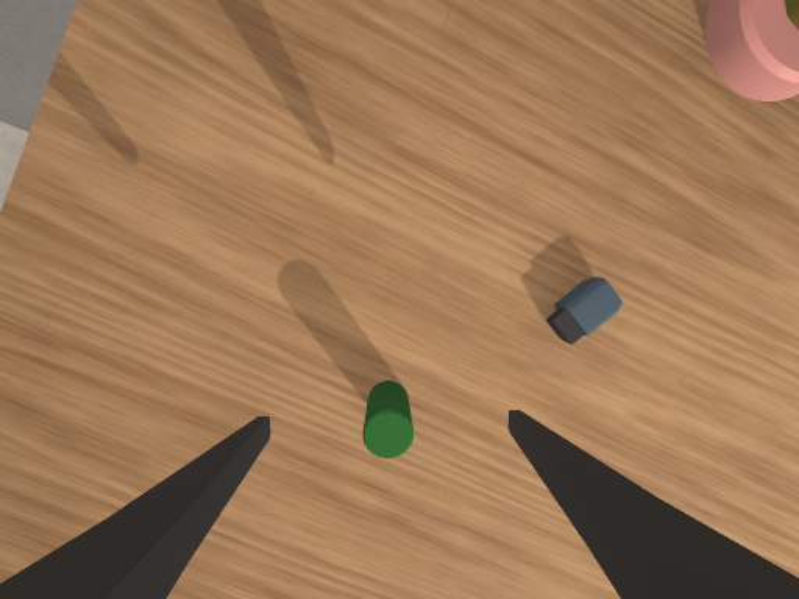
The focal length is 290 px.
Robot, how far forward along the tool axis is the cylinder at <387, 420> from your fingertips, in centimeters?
2.4 cm.

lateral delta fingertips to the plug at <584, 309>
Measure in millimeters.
117 mm right.

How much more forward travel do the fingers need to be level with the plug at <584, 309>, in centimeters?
5.2 cm.

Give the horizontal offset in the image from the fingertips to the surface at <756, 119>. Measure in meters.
0.233 m right.

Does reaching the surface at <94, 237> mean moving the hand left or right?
Left.

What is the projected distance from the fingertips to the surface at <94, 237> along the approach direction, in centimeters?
6.8 cm.

